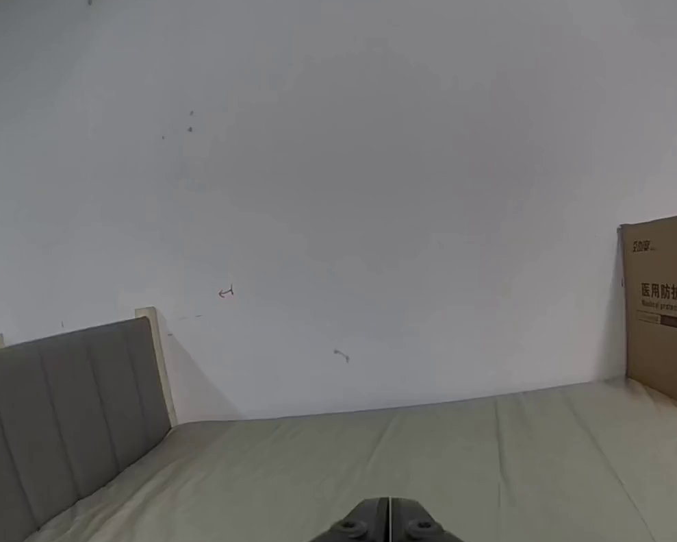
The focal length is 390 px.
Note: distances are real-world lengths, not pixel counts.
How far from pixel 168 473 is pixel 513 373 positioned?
38.44 inches

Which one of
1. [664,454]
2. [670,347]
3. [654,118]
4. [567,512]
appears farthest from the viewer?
[654,118]

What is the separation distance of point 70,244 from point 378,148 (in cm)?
112.7

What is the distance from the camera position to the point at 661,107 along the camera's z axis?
37.99 inches

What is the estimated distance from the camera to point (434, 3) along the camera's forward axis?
108.5 cm

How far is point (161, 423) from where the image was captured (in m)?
1.047

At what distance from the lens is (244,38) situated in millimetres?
1170

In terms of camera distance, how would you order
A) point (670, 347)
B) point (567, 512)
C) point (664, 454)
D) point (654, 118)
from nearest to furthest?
point (567, 512), point (664, 454), point (670, 347), point (654, 118)

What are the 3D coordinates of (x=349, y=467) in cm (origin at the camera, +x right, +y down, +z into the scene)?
(1.5, 39.5, 71.6)

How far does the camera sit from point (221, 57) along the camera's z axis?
1179 mm

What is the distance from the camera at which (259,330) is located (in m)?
1.145

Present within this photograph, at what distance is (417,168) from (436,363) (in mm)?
571

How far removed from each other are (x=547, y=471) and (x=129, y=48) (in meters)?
1.834

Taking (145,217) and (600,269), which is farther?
(145,217)

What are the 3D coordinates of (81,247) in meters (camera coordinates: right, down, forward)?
(-0.928, -0.116, 1.230)

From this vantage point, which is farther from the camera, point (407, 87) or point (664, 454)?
point (407, 87)

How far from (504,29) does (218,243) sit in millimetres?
1135

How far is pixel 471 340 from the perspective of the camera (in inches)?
41.93

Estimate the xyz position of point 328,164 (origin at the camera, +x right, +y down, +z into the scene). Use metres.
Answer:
(-0.034, -0.313, 1.127)

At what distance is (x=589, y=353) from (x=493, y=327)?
34.3cm

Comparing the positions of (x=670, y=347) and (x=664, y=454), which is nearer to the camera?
(x=664, y=454)

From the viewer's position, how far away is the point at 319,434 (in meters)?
0.920

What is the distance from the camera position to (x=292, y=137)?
1142 millimetres
